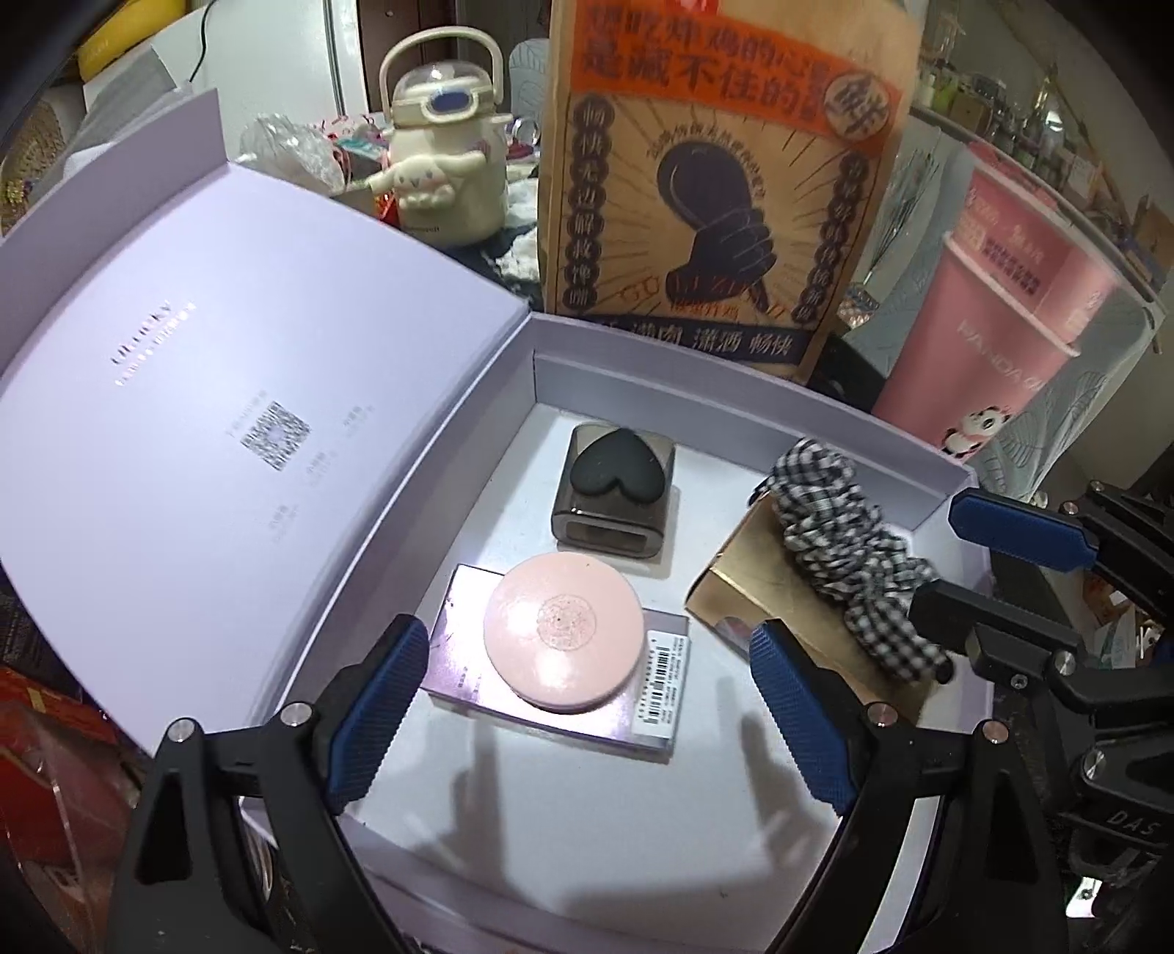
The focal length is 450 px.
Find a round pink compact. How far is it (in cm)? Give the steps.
Position in the image: (564, 621)
Edges: (517, 566), (613, 694)
Span in pixels = sqrt((613 - 517)^2 + (694 - 566)^2) = 160 px
Physical span ≈ 4.9 cm
Depth = focal length * physical span / span in pixels = 450 * 4.9 / 160 = 13.8 cm
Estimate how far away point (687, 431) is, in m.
0.21
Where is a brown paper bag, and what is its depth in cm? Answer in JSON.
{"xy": [719, 147], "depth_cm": 12.9}
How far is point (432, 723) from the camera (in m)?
0.14
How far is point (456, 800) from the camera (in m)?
0.13
